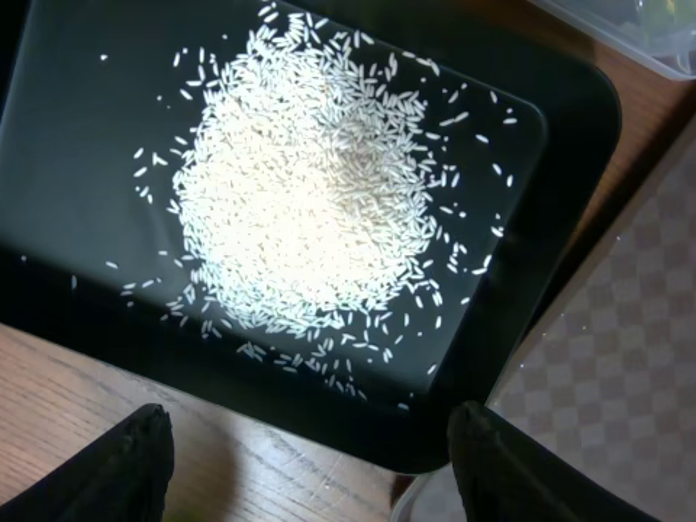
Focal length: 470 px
- Given the spot at (x=118, y=403) and the spot at (x=657, y=25), return the one closer to the camera. Reply in plain English.
- Between the spot at (x=118, y=403) and the spot at (x=657, y=25), the one that comes first in depth is the spot at (x=657, y=25).
- How far is the spot at (x=305, y=325) from me, looking through this camera? Reply in plain English.
- The distance between the lens and the spot at (x=305, y=325) is 23.8 centimeters.
- What is the depth value of the spot at (x=622, y=251)? Reply in plain English.
- The spot at (x=622, y=251) sits 23.9 centimeters from the camera.
- I need to know if the spot at (x=141, y=79) is closer than 10 centimeters to the camera.
- No
- what's the real distance the spot at (x=305, y=325) to the spot at (x=141, y=79)
Reply in plain English.
- As the crow flies, the spot at (x=305, y=325) to the spot at (x=141, y=79) is 14.2 centimeters.
- Say the depth of the spot at (x=666, y=154). Reply in plain English.
- Measured from the camera, the spot at (x=666, y=154) is 23.1 centimeters away.
- How far away does the spot at (x=458, y=366) sit from the point where this was shot? Reply in plain English.
- From the viewpoint of this photo, the spot at (x=458, y=366) is 23.9 centimeters away.
